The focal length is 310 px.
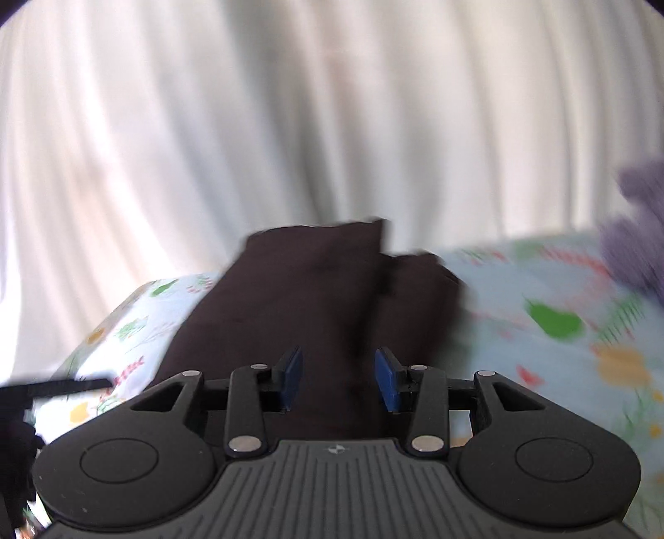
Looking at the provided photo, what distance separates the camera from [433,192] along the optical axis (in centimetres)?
60.9

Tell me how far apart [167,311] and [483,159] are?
761 mm

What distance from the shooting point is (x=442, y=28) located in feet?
1.320

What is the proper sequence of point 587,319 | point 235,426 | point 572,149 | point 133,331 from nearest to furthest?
point 235,426 → point 587,319 → point 572,149 → point 133,331

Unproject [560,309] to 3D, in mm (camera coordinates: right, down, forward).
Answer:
(275, 38, 301)

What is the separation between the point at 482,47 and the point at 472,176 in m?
0.271

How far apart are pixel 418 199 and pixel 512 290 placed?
324 millimetres

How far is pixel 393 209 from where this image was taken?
65.1 centimetres

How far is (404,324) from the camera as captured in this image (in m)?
0.265

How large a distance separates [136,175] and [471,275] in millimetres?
831

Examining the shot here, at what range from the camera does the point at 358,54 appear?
18.59 inches

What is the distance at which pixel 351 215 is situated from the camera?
681 millimetres

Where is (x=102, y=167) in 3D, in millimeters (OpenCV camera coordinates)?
(-674, -326, 675)

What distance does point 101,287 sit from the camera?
0.815 meters

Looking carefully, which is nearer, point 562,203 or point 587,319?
point 587,319

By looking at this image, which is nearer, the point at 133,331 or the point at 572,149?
the point at 572,149

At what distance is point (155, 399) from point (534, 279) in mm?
443

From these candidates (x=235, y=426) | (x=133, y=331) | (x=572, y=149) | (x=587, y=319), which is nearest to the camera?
(x=235, y=426)

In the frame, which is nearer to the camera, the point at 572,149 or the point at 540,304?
the point at 540,304

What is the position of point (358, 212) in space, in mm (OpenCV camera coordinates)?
(56, -146, 675)

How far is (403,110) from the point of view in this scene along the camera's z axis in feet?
1.723

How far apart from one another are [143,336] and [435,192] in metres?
0.692

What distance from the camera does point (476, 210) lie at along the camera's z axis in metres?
0.601
